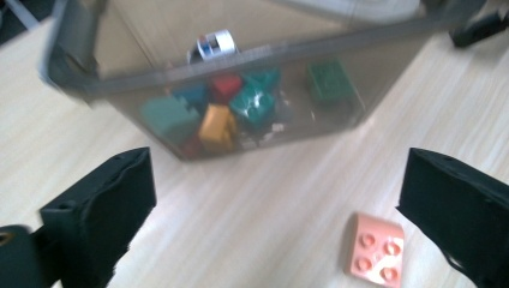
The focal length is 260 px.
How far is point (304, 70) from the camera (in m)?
0.15
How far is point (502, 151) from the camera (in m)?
0.22
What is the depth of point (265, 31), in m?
0.32
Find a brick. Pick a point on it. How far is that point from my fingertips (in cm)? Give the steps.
Where the fingertips would meet: pixel (276, 161), depth ≈ 11.4 cm
Brick: pixel (376, 249), depth ≈ 17.8 cm
Ahead = object depth − fingertip depth = 17.8 − 11.4 = 6.4 cm
Right of the fingertips ≈ 7.4 cm
Down from the fingertips ≈ 6.5 cm
Distance = √(ahead² + right² + down²) = √(6.4² + 7.4² + 6.5²) = 11.7 cm
